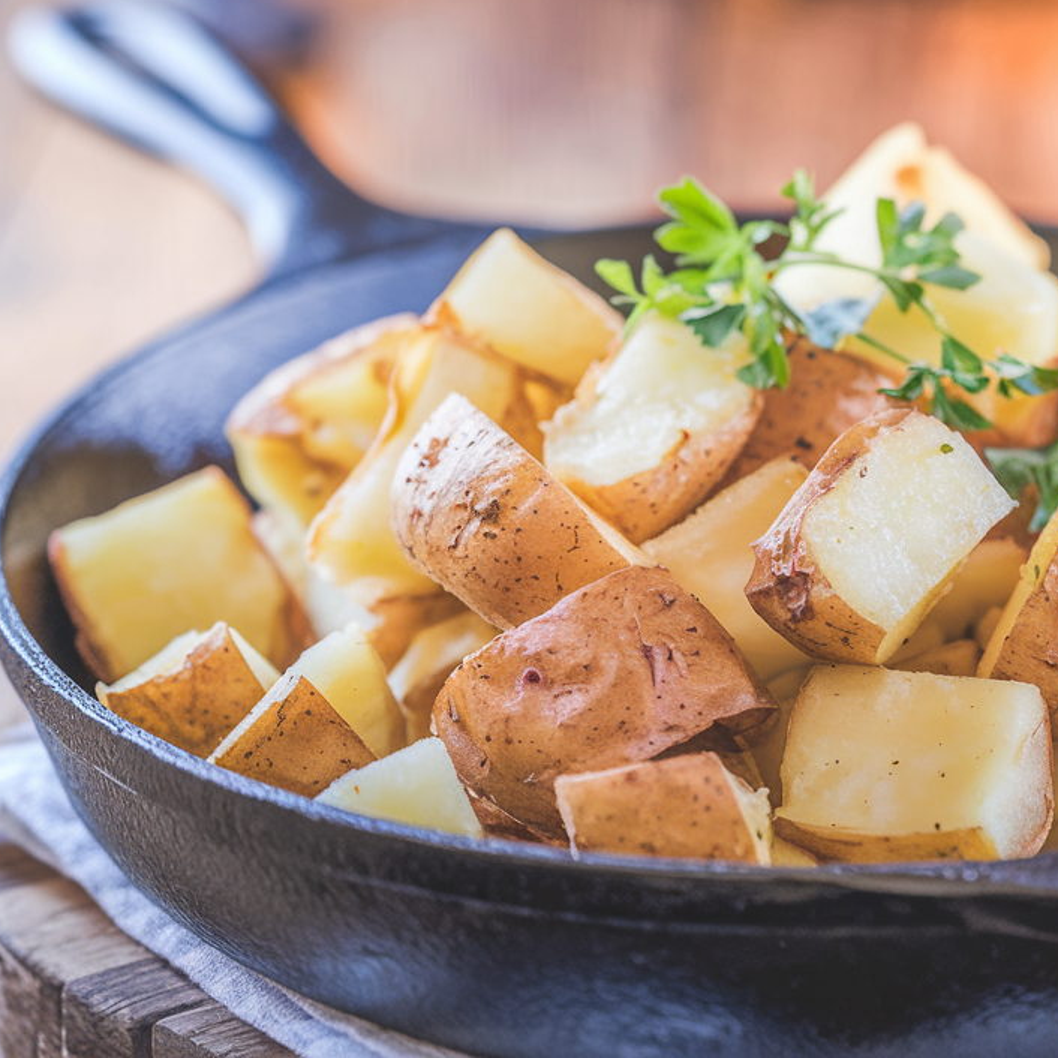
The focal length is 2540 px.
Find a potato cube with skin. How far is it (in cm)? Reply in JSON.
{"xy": [591, 694], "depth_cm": 30.3}
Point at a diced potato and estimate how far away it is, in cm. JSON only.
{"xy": [367, 489], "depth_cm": 34.4}
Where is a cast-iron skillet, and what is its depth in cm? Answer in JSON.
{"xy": [793, 926], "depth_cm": 27.5}
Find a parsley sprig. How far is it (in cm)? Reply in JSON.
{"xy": [765, 315], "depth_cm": 34.0}
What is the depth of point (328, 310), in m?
0.437
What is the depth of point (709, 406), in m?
0.334
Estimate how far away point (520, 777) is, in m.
0.307
